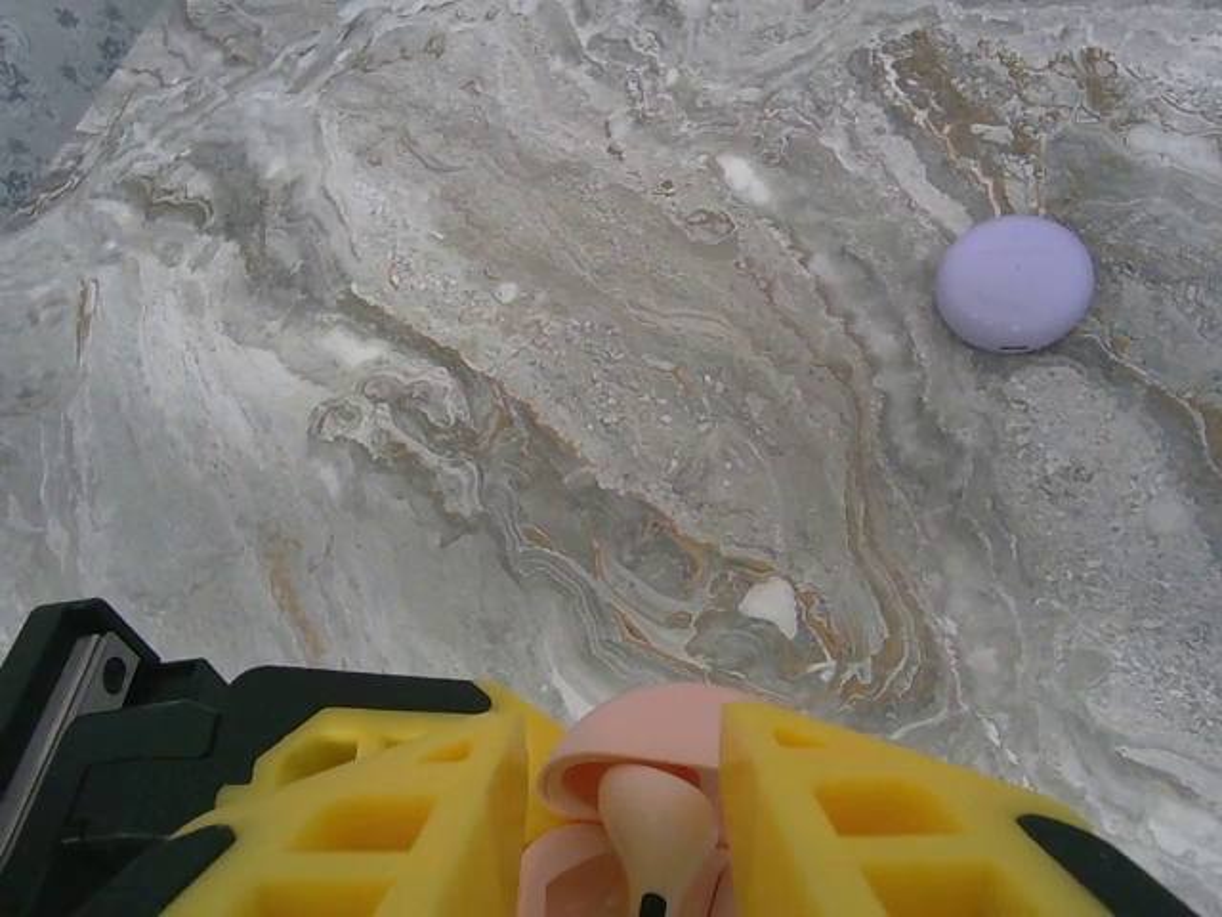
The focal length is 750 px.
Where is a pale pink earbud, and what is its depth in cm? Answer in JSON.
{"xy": [659, 824], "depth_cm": 10.4}
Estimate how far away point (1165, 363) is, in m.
0.248
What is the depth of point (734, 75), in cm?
33.6
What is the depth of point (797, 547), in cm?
26.6
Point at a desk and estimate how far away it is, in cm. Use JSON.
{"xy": [480, 383], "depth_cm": 32.6}
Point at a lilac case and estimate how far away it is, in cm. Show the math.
Pixel: (1012, 285)
Endpoints: (1014, 216), (1014, 352)
Apparent size = 352 - 216 = 136 px
Actual size ≈ 4.9 cm
Distance from the camera = focal length * actual size / apparent size = 750 * 4.9 / 136 = 27.0 cm
